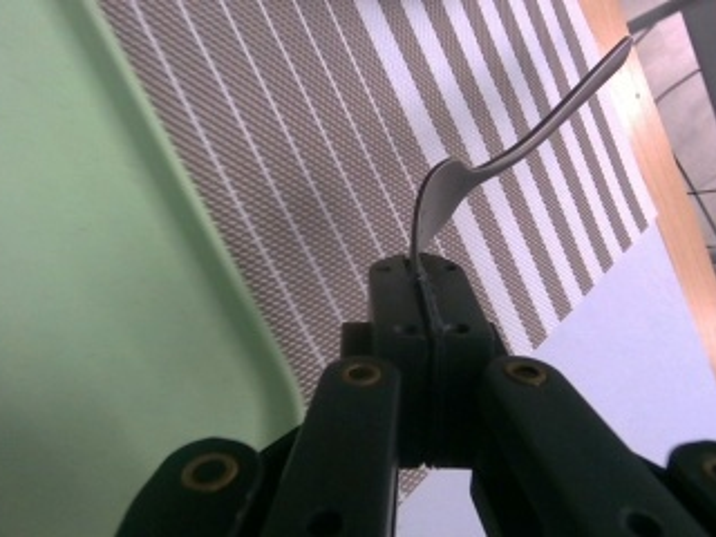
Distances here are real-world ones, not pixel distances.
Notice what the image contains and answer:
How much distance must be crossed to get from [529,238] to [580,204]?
4.9 cm

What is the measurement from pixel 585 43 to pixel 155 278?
24.9 centimetres

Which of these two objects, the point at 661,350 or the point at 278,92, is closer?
the point at 278,92

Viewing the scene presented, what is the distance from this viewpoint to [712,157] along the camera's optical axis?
8.043ft

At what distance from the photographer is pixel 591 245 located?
239mm

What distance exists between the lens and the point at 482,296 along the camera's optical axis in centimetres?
18.9

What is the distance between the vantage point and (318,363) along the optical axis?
0.146 meters

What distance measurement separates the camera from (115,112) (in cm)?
11.9

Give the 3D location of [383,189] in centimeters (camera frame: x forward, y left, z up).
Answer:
(16.8, -0.9, 2.7)

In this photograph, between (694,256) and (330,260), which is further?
(694,256)

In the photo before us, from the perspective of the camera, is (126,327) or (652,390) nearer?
(126,327)

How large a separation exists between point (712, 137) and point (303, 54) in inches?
117.44

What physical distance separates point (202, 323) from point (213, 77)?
6.9 centimetres

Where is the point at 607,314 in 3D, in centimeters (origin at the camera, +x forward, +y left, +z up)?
(24.0, -12.5, -2.3)

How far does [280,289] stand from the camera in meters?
0.142

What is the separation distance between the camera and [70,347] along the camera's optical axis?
0.112 metres

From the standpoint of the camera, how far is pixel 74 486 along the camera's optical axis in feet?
0.359

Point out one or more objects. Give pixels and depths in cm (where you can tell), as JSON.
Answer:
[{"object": "striped mat", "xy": [321, 135], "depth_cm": 15.6}, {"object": "metal spoon", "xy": [524, 146]}]
